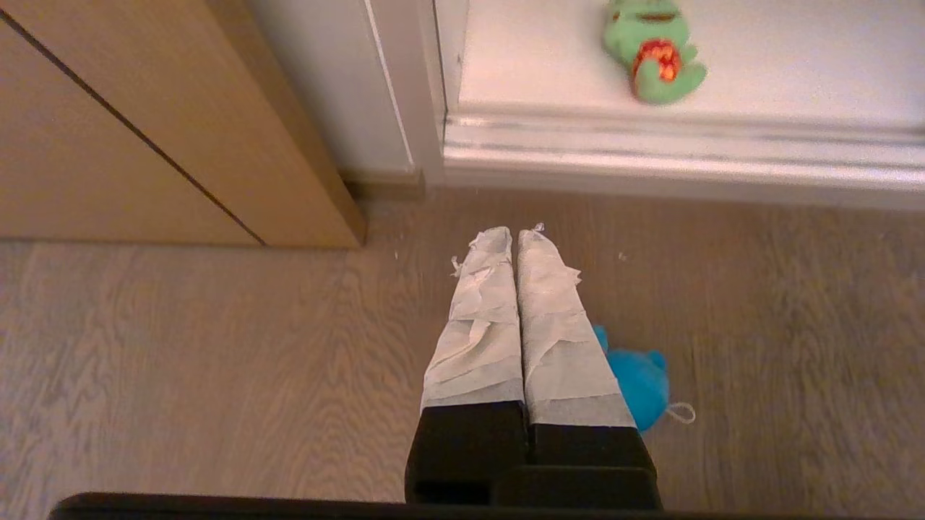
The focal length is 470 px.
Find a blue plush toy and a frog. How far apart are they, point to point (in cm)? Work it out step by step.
Blue plush toy: pixel (637, 367), depth ≈ 58.7 cm
Frog: pixel (647, 33), depth ≈ 67.3 cm
Gap in the image plane ≈ 46.5 cm
Depth gap = 67.3 - 58.7 = 8.6 cm
Distance = √(gap in the image plane² + depth gap²) = √(46.5² + 8.6²) = 47.3 cm
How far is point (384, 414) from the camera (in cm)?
65.0
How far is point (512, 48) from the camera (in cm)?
76.4
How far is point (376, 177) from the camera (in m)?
0.720
